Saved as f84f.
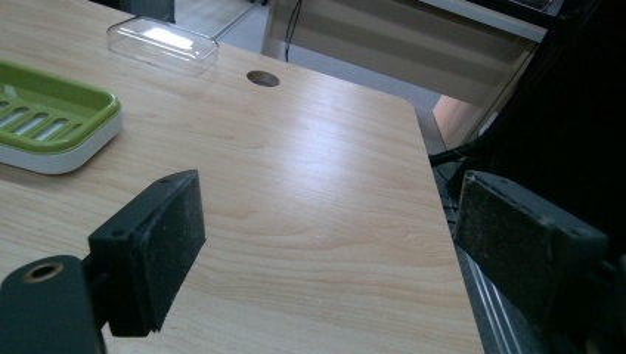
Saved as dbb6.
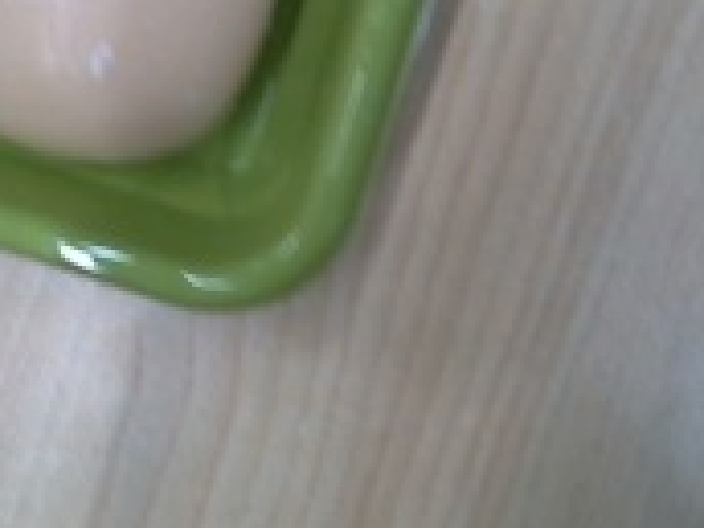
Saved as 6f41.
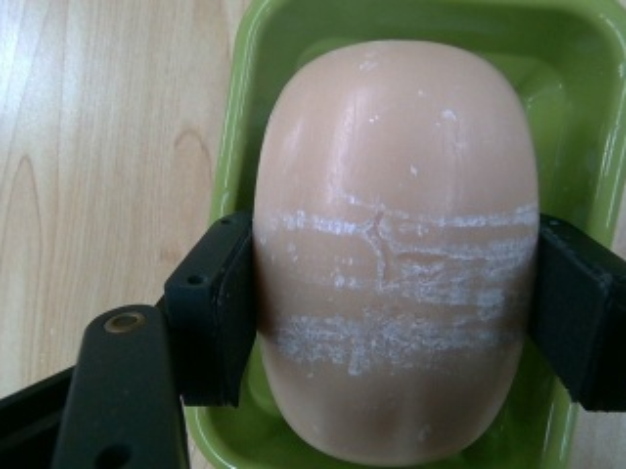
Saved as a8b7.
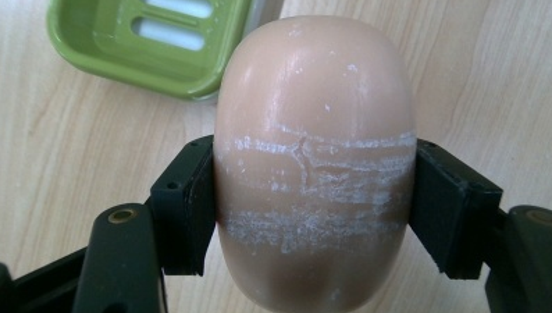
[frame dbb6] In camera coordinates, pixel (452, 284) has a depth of one hundred sixty-three millimetres.
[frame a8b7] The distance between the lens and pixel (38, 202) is one hundred ninety millimetres.
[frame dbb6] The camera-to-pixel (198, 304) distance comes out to one hundred thirty millimetres.
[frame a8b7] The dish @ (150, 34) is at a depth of one hundred sixty-one millimetres.
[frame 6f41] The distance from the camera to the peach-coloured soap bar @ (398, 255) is seventy-four millimetres.
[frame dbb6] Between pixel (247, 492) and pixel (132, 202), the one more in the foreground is pixel (132, 202).
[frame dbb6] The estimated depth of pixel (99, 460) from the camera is one hundred seventy-two millimetres.
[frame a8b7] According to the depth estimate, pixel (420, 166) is eighty-six millimetres from the camera.
